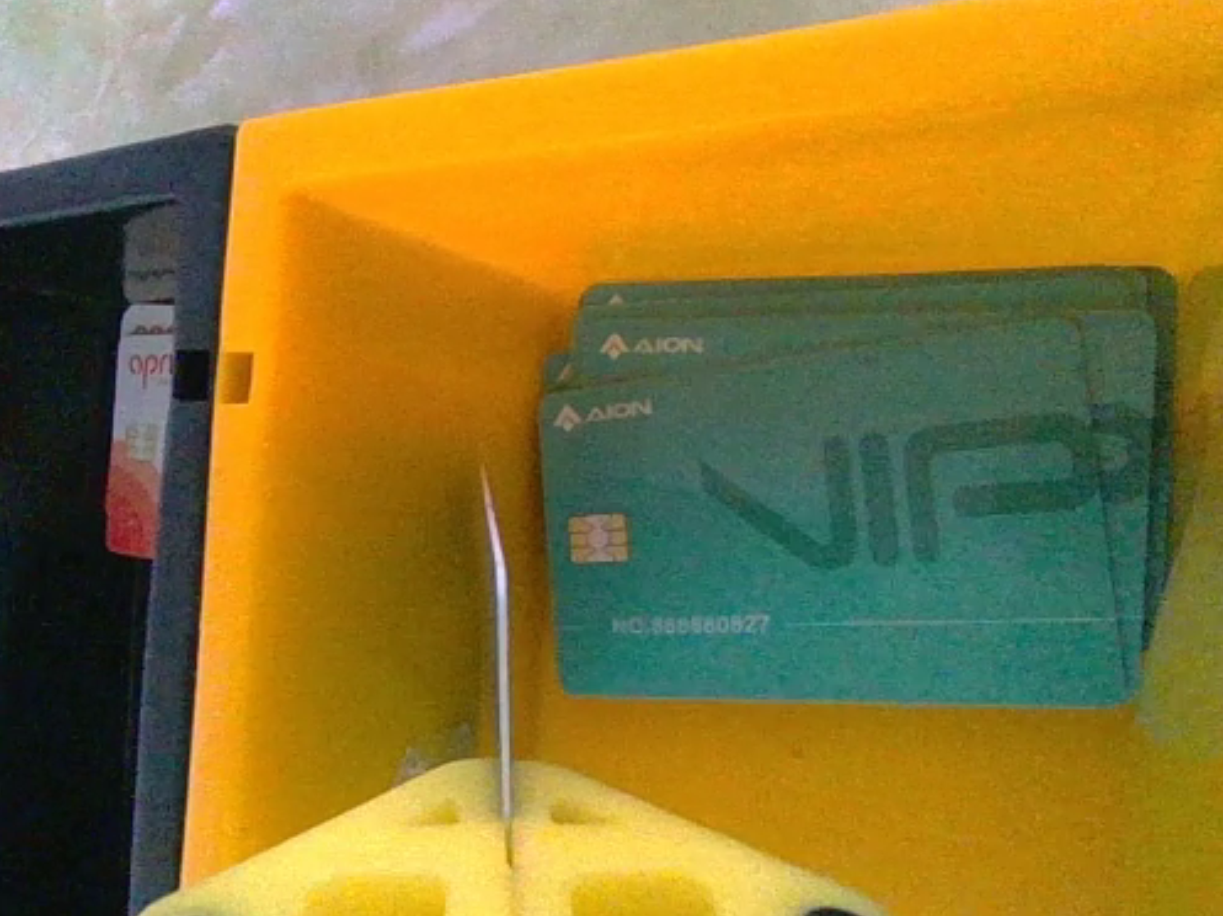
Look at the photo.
Can you tell how far the card near x=855, y=520 is from the camera?
A: 14.6 cm
B: 23.4 cm
C: 9.1 cm
D: 5.6 cm
Answer:
A
Tell me the width of the card near x=855, y=520 in the real world.
A: 9.0 cm
B: 5.3 cm
Answer:
B
What does the card near x=855, y=520 measure lengthwise?
A: 12.3 cm
B: 26.6 cm
C: 8.4 cm
D: 18.1 cm
Answer:
C
